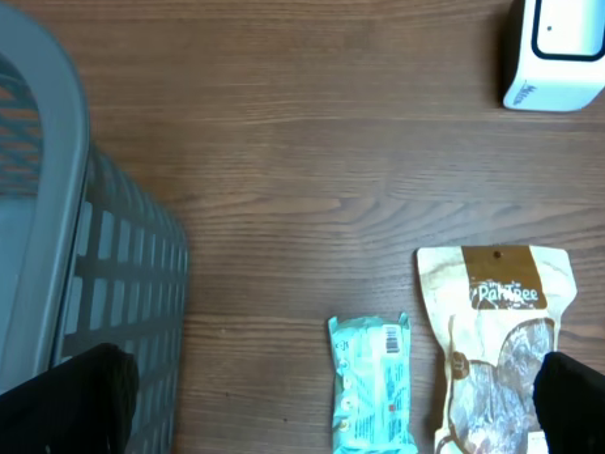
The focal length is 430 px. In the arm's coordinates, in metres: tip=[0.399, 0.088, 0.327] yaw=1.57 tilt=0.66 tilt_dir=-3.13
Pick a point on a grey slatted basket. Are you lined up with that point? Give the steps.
Grey slatted basket: at (122, 284)
Where the gripper would land, going straight down: (332, 322)
Gap right in the picture ≈ -0.121 m
Gap up in the picture ≈ 0.026 m
Picture right, in the arm's axes = (cos(yaw), sin(yaw)) = (cos(1.57), sin(1.57)) = (0.001, 1.000)
Picture up, in the arm's axes = (-sin(yaw), cos(yaw)) = (-1.000, 0.001)
Move = gap right · picture right + gap up · picture up = -0.121 · (0.001, 1.000) + 0.026 · (-1.000, 0.001) = (-0.026, -0.121) m
New position = tip + move = (0.399, 0.088) + (-0.026, -0.121) = (0.373, -0.033) m
Length of the move = √((-0.026)² + (-0.121)²) = 0.124 m
Lined up (within 0.02 m)? 0.124 ≥ 0.02, so no
